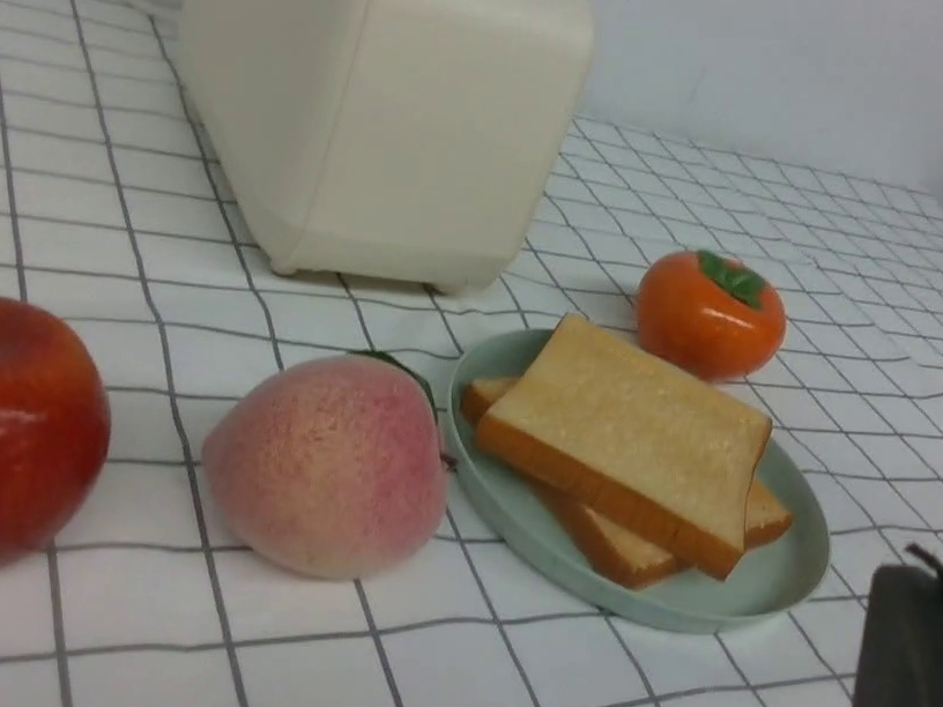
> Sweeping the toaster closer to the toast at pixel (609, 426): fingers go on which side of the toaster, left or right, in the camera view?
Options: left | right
left
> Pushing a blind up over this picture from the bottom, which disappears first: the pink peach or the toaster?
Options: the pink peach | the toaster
the pink peach
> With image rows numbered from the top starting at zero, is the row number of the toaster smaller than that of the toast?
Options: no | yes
yes
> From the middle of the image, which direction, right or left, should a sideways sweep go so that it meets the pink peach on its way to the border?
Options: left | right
left
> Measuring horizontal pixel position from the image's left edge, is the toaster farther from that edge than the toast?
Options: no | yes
no
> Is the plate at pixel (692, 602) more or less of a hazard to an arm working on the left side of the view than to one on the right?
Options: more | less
less
